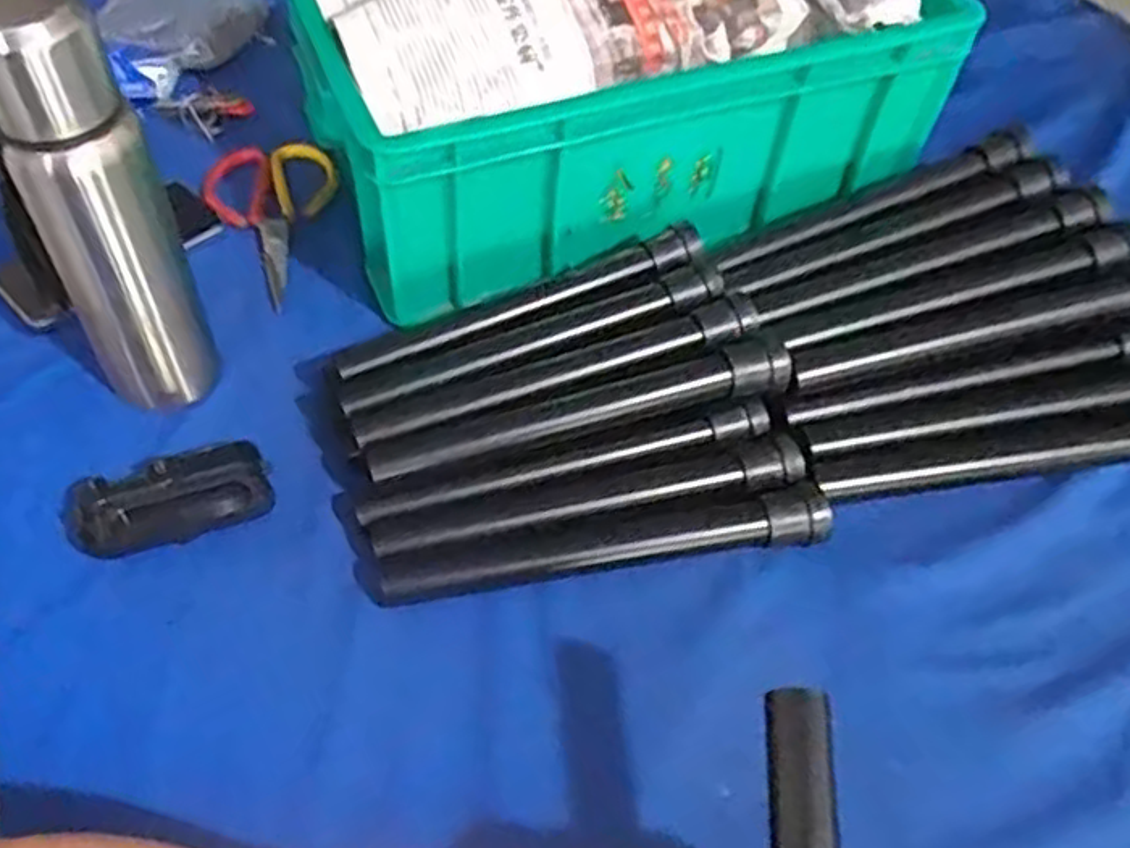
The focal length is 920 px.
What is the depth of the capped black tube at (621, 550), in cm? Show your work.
Edge pixels: (358, 579), (829, 509)
Physical size ≈ 26.1 cm
Size in the image = √((829 − 358)² + (579 − 509)²) = 476 px
Depth = focal length × physical size / size in the image = 920 × 26.1 / 476 = 50.4 cm
